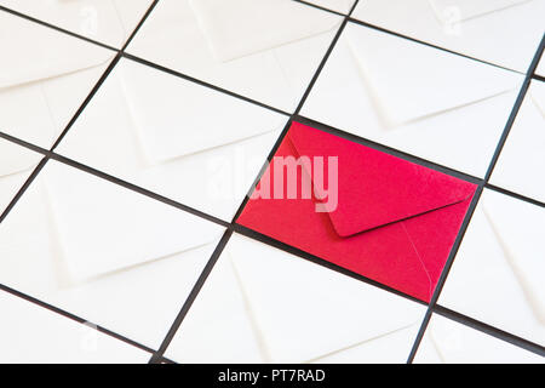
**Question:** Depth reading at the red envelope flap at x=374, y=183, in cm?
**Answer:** 63.1 centimeters from the camera.

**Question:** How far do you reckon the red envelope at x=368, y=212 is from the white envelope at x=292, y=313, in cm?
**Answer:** I get 10.0 centimeters.

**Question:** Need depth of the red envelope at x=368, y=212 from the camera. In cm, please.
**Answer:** The red envelope at x=368, y=212 sits about 61.5 centimeters away.

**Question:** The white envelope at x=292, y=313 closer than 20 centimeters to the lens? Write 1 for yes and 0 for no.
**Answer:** 0

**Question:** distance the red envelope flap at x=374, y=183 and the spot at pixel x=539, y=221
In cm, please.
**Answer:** The distance is about 13.1 centimeters.

